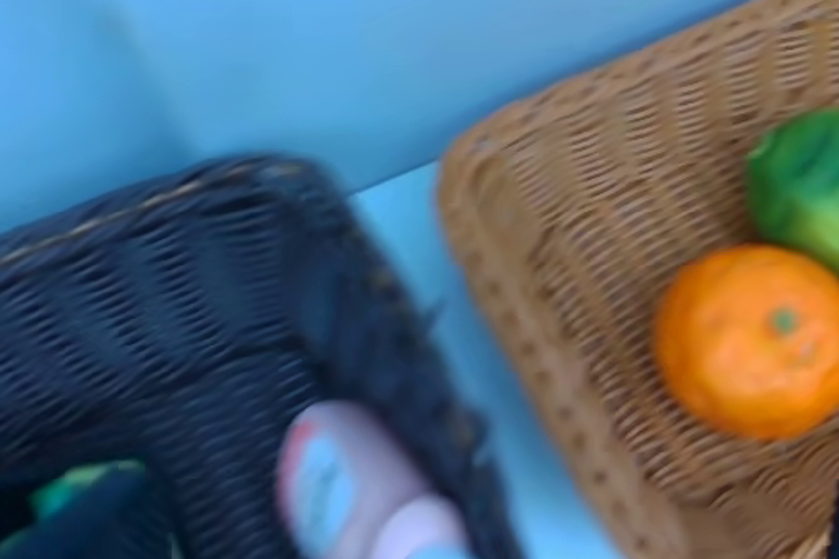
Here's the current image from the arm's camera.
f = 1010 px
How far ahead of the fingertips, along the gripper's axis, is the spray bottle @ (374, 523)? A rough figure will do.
approximately 14 centimetres
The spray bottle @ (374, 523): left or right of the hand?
left
